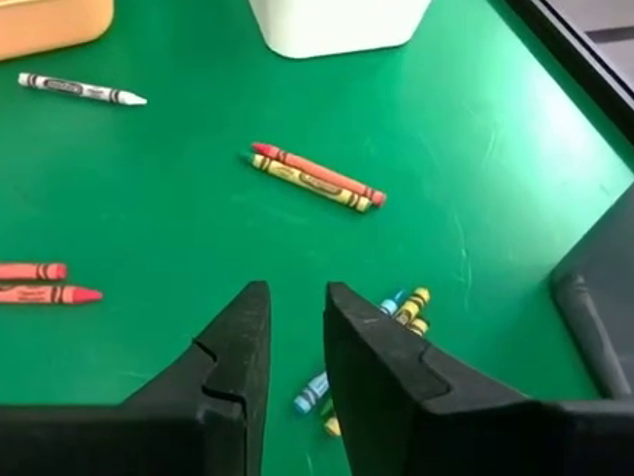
What is the depth value of the surface at (x=540, y=159)?
=> Around 0.346 metres.
Which one's further back, the surface at (x=490, y=249) or the surface at (x=477, y=104)?
=> The surface at (x=477, y=104) is further.
How far is the surface at (x=359, y=447) from where the picture was taken?
=> That's 0.084 metres.
Work out how far the surface at (x=611, y=133) is from the camera's viewpoint.
=> Approximately 0.368 metres.
